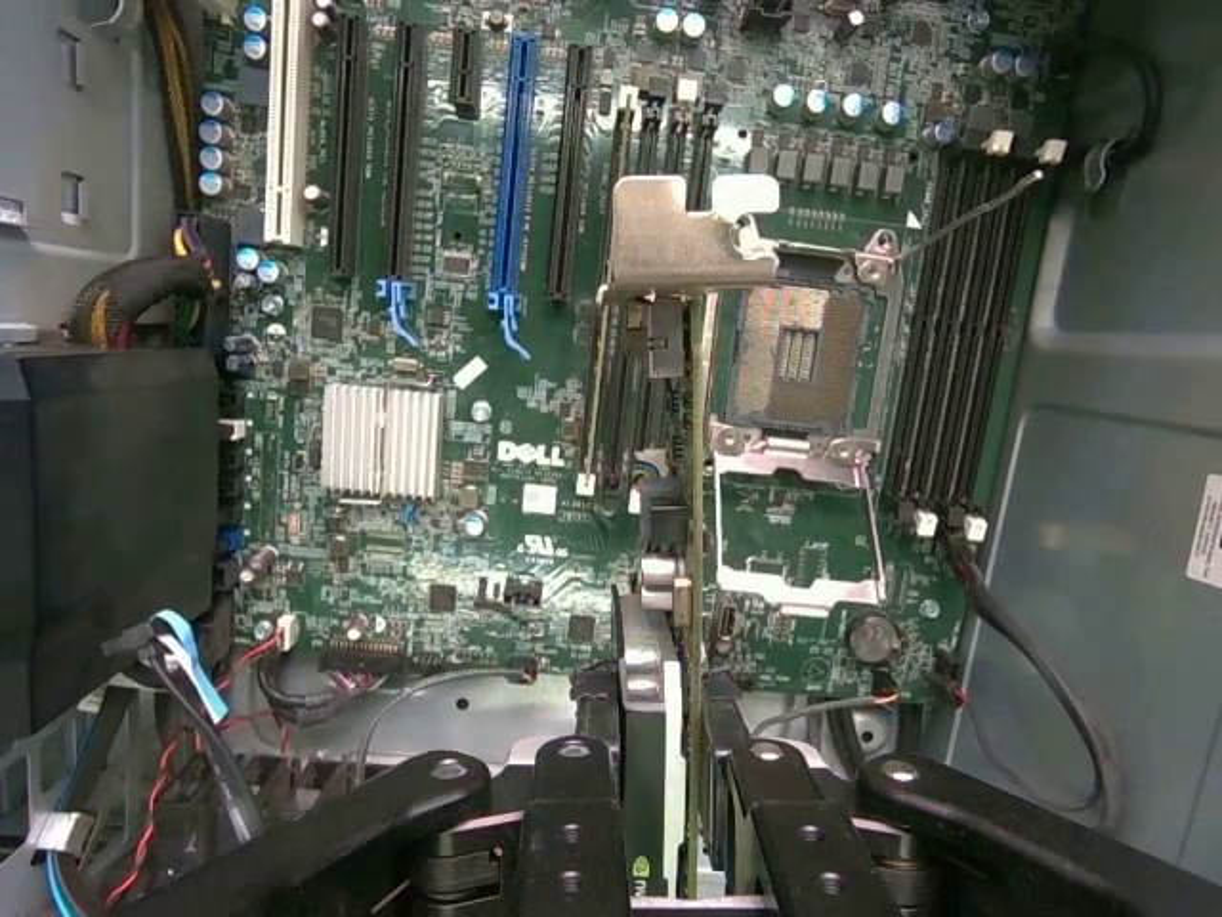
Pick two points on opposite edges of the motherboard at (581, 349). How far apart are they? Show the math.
True size ≈ 30.7 cm
Edge pixels: (226, 349), (1014, 349)
Size in pixels = 1014 - 226 = 788 px
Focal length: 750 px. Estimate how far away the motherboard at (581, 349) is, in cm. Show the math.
Depth = focal length · true size / size in pixels = 750 · 30.7 / 788 = 29.2 cm
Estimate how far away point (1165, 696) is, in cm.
21.6
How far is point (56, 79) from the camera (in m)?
0.21
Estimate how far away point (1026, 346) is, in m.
0.30
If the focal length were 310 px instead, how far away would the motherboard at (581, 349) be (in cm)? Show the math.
Depth = focal length · true size / size in pixels = 310 · 30.7 / 788 = 12.1 cm
